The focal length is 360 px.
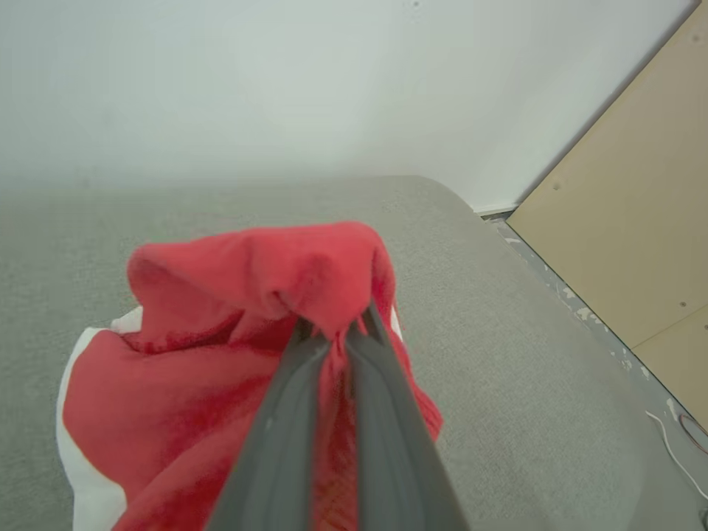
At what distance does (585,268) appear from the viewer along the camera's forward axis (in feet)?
3.81

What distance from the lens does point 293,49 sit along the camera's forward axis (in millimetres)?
492

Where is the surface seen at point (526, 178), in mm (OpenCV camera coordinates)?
(561, -283, 1212)

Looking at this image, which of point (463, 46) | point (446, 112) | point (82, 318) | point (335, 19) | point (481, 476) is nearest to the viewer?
point (82, 318)

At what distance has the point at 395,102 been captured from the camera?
0.67 meters

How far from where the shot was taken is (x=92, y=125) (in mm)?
409

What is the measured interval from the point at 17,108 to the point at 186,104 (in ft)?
0.59

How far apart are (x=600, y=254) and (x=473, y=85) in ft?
2.33

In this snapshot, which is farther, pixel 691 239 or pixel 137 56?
pixel 691 239

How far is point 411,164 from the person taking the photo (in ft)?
2.74

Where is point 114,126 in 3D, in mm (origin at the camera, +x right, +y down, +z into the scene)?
(-295, -172, 425)

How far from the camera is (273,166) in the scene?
2.013 feet

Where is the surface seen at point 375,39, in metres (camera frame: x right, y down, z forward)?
(0.032, -0.342, 0.553)

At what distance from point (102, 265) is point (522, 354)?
1.324ft

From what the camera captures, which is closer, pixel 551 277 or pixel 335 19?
pixel 335 19

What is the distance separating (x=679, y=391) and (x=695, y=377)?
58 millimetres

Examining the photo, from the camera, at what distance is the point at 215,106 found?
484 millimetres

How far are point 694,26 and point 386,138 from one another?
82.4cm

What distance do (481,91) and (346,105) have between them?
333mm

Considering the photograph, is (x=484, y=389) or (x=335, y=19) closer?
(x=484, y=389)

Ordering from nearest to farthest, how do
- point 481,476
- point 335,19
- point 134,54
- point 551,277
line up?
point 481,476
point 134,54
point 335,19
point 551,277

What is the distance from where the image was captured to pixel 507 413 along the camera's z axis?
12.80 inches

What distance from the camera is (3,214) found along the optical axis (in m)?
0.26
